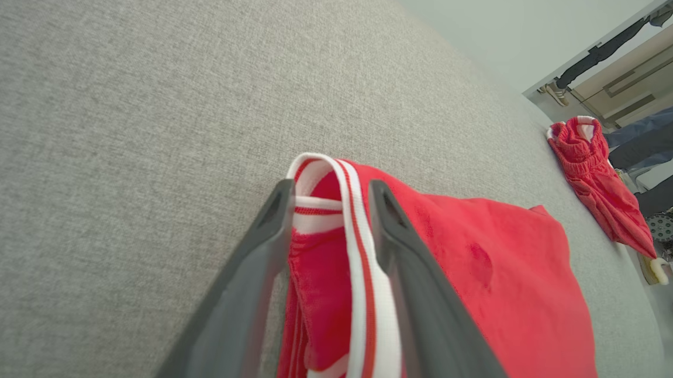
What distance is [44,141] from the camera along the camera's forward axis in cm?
9.1

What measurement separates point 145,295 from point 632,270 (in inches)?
21.56

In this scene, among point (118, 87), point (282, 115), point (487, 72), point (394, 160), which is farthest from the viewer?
point (487, 72)

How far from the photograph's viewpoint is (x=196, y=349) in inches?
2.17

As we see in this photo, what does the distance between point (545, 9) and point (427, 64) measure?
1.967 ft

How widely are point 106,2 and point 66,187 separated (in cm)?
9.0

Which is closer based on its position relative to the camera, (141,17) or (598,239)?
(141,17)

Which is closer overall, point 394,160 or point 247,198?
point 247,198

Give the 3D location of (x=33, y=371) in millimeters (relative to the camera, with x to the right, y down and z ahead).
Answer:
(-95, 58, 81)

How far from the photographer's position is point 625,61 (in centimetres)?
233.2

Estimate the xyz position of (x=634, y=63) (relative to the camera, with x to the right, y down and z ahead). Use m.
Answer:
(2.482, -1.044, 2.300)

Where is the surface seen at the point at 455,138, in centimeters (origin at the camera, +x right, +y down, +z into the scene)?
(9.5, -4.1, 23.3)

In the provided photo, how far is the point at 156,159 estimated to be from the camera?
0.358ft

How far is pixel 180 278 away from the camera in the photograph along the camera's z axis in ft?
0.35

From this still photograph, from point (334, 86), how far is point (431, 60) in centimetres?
15.8

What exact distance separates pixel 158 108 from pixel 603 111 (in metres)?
3.55

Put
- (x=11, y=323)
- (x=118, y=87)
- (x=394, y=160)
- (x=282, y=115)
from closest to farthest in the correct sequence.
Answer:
(x=11, y=323)
(x=118, y=87)
(x=282, y=115)
(x=394, y=160)

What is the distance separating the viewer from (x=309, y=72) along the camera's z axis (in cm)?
17.0

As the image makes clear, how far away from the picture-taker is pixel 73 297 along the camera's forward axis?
0.288 ft

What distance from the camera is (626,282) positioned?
0.35 m

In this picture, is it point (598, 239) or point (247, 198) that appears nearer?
point (247, 198)

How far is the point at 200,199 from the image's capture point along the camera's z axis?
0.375 ft

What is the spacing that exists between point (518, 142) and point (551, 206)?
7.3 cm
